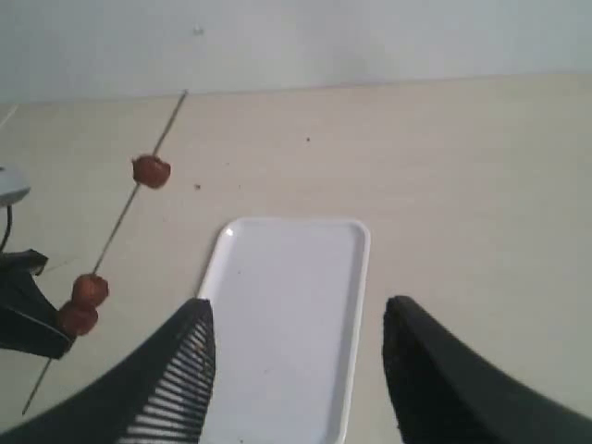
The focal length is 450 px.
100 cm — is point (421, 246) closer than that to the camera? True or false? True.
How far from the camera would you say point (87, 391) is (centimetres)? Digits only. 7.5
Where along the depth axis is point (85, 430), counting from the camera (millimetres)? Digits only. 63
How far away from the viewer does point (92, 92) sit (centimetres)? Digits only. 87.8
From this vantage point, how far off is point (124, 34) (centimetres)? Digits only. 72.9
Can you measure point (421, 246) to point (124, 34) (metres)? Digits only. 0.564
